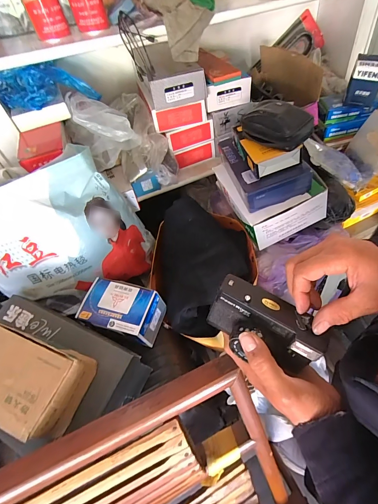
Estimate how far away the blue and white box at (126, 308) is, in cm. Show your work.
Edges: (86, 293), (162, 323)
Actual size ≈ 16.6 cm
Size in the image = √((162 − 86)² + (323 − 293)²) = 82 px
Focal length ≈ 280 px
Distance from the camera = focal length × actual size ÷ size in the image = 280 × 16.6 ÷ 82 = 56.7 cm
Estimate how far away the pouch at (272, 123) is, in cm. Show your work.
Edges: (240, 124), (314, 124)
Actual size ≈ 15.5 cm
Size in the image = 314 − 240 = 74 px
Distance from the camera = focal length × actual size ÷ size in the image = 280 × 15.5 ÷ 74 = 58.6 cm
